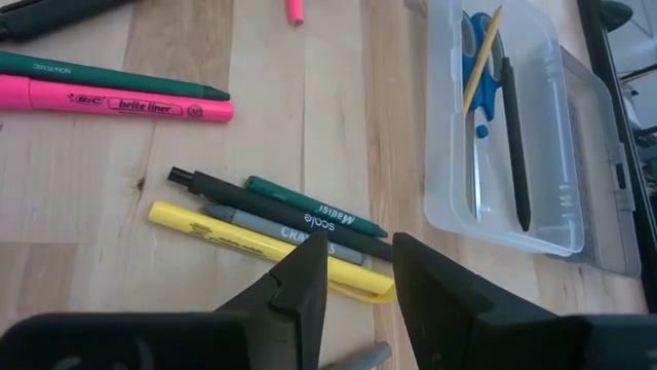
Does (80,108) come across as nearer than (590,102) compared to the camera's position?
Yes

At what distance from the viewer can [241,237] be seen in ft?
0.490

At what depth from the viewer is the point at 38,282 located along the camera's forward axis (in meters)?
0.117

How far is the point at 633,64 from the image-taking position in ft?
9.993

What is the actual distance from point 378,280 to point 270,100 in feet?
0.372

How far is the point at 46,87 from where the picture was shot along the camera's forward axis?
12.2cm

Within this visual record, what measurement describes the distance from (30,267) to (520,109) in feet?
1.148

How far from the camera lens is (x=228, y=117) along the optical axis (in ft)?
0.529

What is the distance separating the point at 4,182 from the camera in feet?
0.387

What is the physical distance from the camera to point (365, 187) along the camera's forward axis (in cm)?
20.3

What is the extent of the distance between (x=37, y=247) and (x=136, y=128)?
2.24 inches

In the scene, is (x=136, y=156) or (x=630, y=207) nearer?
(x=136, y=156)

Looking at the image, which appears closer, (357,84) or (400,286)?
(400,286)

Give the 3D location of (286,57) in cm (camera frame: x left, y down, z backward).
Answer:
(2.5, -7.6, -19.4)

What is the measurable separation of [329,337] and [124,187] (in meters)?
0.118

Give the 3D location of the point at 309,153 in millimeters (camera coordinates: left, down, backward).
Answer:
(12, -19, -187)

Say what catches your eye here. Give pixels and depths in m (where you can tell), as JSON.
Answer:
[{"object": "yellow pencil", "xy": [480, 57], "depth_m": 0.264}, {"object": "cap", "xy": [273, 210], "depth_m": 0.160}, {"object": "green pen", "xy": [296, 199], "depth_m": 0.168}, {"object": "pink highlighter", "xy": [129, 103], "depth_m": 0.136}, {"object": "yellow highlighter", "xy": [265, 252], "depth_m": 0.155}, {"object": "grey pen", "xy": [293, 238]}]

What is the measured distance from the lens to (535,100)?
0.298 m
